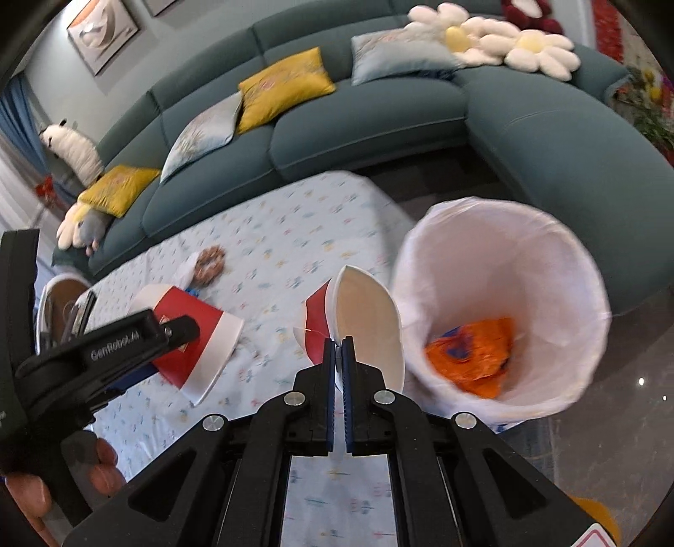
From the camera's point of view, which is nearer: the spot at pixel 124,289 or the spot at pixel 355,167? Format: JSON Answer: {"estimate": "spot at pixel 124,289"}
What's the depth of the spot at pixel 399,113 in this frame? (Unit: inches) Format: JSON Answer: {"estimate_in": 27.3}
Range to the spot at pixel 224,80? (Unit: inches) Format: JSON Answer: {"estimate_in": 38.6}
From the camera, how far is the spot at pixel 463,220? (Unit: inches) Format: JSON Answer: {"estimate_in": 11.5}
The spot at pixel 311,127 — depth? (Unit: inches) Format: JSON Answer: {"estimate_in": 29.6}
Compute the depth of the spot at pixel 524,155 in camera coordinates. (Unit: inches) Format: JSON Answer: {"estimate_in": 17.5}
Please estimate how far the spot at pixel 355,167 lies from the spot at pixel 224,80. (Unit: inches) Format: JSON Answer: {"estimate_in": 37.3}
